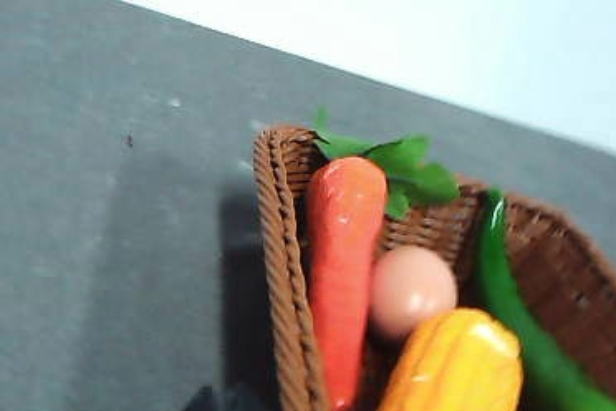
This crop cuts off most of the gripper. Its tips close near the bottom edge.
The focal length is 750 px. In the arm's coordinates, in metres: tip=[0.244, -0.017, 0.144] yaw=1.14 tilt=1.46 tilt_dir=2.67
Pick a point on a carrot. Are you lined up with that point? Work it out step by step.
Carrot: pixel (343, 275)
Going straight down, the gripper lands: below the image
Gap right in the image ≈ 0.081 m
Gap up in the image ≈ 0.191 m
Image right, in the arm's axes = (cos(yaw), sin(yaw)) = (cos(1.14), sin(1.14)) = (0.418, 0.909)
Image up, in the arm's axes = (-sin(yaw), cos(yaw)) = (-0.909, 0.418)
Move = gap right · image right + gap up · image up = 0.081 · (0.418, 0.909) + 0.191 · (-0.909, 0.418) = (-0.140, 0.153) m
Goal = tip + move = (0.244, -0.017) + (-0.140, 0.153) = (0.104, 0.136) m
Length of the move = √((-0.140)² + 0.153²) = 0.207 m
Lined up (within 0.02 m)? 0.207 ≥ 0.02, so no
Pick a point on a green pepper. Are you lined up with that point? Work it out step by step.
Green pepper: pixel (543, 363)
Going straight down, the gripper lands: below the image
Gap right in the image ≈ 0.181 m
Gap up in the image ≈ 0.180 m
Image right, in the arm's axes = (cos(yaw), sin(yaw)) = (cos(1.14), sin(1.14)) = (0.418, 0.909)
Image up, in the arm's axes = (-sin(yaw), cos(yaw)) = (-0.909, 0.418)
Move = gap right · image right + gap up · image up = 0.181 · (0.418, 0.909) + 0.180 · (-0.909, 0.418) = (-0.088, 0.240) m
Goal = tip + move = (0.244, -0.017) + (-0.088, 0.240) = (0.156, 0.223) m
Length of the move = √((-0.088)² + 0.240²) = 0.256 m
Lined up (within 0.02 m)? 0.256 ≥ 0.02, so no
